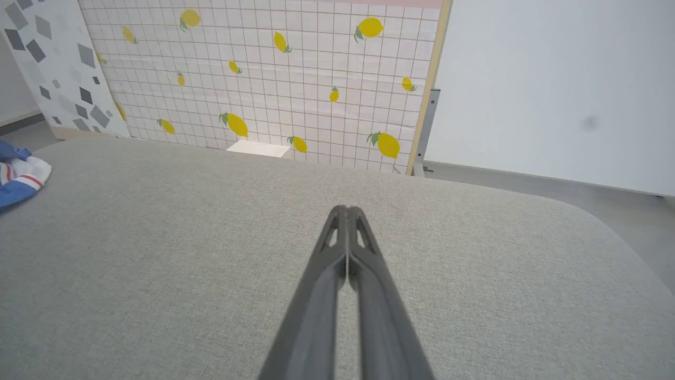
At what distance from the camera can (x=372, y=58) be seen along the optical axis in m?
0.791

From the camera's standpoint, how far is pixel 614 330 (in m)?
0.234

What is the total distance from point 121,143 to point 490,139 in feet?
3.794

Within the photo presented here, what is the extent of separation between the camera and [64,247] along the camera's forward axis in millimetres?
276

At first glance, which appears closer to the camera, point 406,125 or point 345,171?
point 345,171

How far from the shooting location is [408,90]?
817 mm

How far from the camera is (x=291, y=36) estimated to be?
31.68 inches

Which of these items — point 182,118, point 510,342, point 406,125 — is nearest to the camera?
point 510,342

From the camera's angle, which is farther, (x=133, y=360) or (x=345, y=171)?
(x=345, y=171)

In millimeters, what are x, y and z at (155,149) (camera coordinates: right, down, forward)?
(-355, -77, 496)

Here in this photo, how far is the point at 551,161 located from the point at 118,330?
131.8cm

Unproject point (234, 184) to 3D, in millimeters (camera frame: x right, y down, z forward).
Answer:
(-157, -6, 391)

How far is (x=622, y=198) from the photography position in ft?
3.358

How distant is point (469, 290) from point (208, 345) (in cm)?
24.4

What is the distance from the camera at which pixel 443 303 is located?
24.6cm

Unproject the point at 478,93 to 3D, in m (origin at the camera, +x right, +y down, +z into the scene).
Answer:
(0.506, -0.347, 0.940)

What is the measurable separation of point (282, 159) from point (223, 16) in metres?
0.647

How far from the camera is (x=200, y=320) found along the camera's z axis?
0.735ft

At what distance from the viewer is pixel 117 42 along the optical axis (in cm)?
92.9

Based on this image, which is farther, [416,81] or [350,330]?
[416,81]

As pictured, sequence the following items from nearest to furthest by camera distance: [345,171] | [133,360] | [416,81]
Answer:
1. [133,360]
2. [345,171]
3. [416,81]

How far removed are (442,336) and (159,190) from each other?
1.306ft

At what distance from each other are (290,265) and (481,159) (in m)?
1.039
